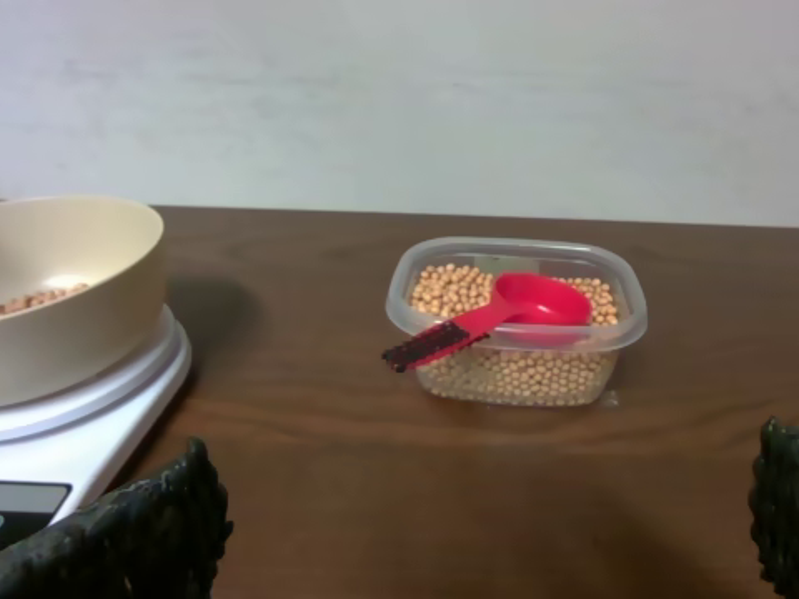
Looking down the gripper's axis, how far ahead of the tips is the scale @ [40, 450]?
[A] 10.4 in [B] 18.7 in [C] 5.8 in [D] 3.2 in
=> C
Distance the end effector must still advance to come level with the red scoop @ [555, 308]?
[A] 5.1 in [B] 2.7 in [C] 9.6 in [D] 1.4 in
=> C
Check: the scale @ [40, 450] lies to the left of the end effector?
[A] Yes [B] No
=> A
What is the fingertip distance to the bowl @ [40, 243]?
[A] 15.9 in [B] 34.6 in
=> A
What direction, left or right, puts the gripper in line with the red scoop @ [555, 308]?
[A] left [B] right
=> B
